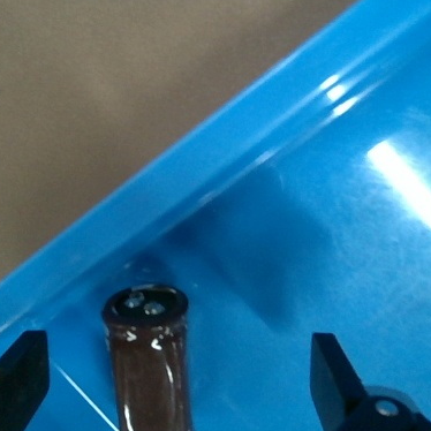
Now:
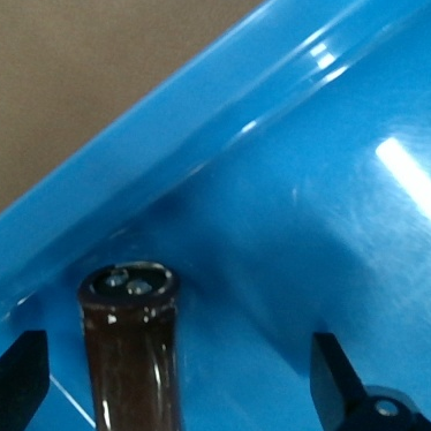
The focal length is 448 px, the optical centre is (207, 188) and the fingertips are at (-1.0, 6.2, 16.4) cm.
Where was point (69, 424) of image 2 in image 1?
[91, 426]
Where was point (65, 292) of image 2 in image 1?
[88, 311]
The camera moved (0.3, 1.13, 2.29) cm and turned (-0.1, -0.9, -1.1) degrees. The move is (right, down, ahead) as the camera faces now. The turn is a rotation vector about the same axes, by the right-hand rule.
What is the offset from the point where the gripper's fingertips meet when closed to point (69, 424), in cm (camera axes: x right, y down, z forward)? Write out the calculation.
Same point in image 1: (91, 426)
Lens distortion: small
With the camera's turn undone = (91, 426) rotated by (0.1, 0.9, 1.1) degrees = (94, 422)
Parallax in x = 94 - 69 = 25 px
Pixels from centre = 94 - 207 = -113 px
Depth = (focal length × move right - pixels from centre × move ahead) / parallax = (448 × 0.3 - (-113) × 2.29) / 25 = (134.4 - (-258.77)) / 25 = 393.17 / 25 = 15.7 cm
Right of the camera = (x - centre x) × depth / focal length = (69 - 207) × 15.7 / 448 = -4.8 cm
Down from the camera = (y - centre y) × depth / focal length = (424 - 188) × 15.7 / 448 = 8.3 cm
Offset = (right, down, depth) - fingertips = (-4.8, 8.3, 15.7) - (-1.0, 6.2, 16.4) = (-3.8, 2.1, -0.7) cm
Is that point where the fingertips would close? no
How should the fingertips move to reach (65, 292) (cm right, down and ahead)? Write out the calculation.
Same point in image 1: (88, 311)
Lens distortion: small
With the camera's turn undone = (88, 311) rotated by (0.1, 0.9, 1.1) degrees = (93, 307)
Parallax in x = 93 - 65 = 28 px
Pixels from centre = 93 - 207 = -114 px
Depth = (focal length × move right - pixels from centre × move ahead) / parallax = (448 × 0.3 - (-114) × 2.29) / 28 = (134.4 - (-261.06)) / 28 = 395.46 / 28 = 14.1 cm
Right of the camera = (x - centre x) × depth / focal length = (65 - 207) × 14.1 / 448 = -4.5 cm
Down from the camera = (y - centre y) × depth / focal length = (292 - 188) × 14.1 / 448 = 3.3 cm
Offset = (right, down, depth) - fingertips = (-4.5, 3.3, 14.1) - (-1.0, 6.2, 16.4) = (-3.5, -2.9, -2.3) cm
Is that point where the fingertips would close? no
